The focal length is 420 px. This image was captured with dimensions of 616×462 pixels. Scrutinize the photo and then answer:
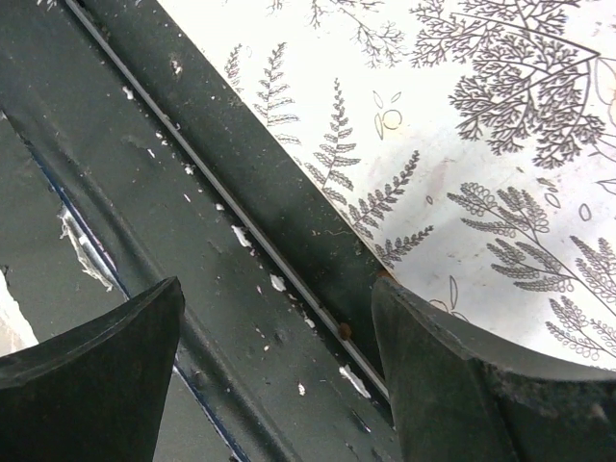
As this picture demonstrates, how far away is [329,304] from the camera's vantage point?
16.6cm

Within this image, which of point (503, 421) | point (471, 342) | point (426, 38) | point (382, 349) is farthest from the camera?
point (426, 38)

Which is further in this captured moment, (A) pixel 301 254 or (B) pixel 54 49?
(B) pixel 54 49

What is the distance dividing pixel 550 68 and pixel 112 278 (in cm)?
19.4

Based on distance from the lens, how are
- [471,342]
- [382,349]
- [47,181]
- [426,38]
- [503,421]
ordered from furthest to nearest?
[47,181] > [426,38] > [382,349] > [471,342] > [503,421]

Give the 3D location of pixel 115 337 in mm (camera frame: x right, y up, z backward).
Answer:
(-42, -23, -88)

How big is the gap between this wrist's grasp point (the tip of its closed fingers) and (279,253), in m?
0.026

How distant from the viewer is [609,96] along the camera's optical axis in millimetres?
142

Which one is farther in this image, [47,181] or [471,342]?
[47,181]

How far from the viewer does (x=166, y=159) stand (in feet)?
0.605

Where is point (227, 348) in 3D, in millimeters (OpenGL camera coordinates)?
(-34, -50, -174)

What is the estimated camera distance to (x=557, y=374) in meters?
0.066

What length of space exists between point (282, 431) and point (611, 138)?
0.158 metres

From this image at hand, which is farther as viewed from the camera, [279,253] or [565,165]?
[279,253]

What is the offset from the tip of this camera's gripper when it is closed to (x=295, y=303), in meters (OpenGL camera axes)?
(0.006, -0.009, -0.019)

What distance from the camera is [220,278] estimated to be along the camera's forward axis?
17.6 centimetres

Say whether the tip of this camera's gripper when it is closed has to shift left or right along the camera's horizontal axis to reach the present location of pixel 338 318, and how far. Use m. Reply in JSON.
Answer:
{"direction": "right", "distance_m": 0.023}

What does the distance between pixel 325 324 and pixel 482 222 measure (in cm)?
6.9

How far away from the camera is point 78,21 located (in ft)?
0.660

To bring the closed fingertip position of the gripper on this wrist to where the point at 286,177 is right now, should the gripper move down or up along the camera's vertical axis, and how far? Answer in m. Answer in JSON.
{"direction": "up", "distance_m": 0.042}

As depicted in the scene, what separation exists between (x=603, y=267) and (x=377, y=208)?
2.97 inches

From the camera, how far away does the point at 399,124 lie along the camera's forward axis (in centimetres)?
15.9

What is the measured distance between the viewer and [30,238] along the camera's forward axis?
201 mm

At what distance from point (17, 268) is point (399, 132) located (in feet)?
0.645

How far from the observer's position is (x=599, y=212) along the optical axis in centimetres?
14.2

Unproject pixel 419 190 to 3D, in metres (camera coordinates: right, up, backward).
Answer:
(0.041, 0.015, -0.157)

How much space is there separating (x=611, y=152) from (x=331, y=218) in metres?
0.095
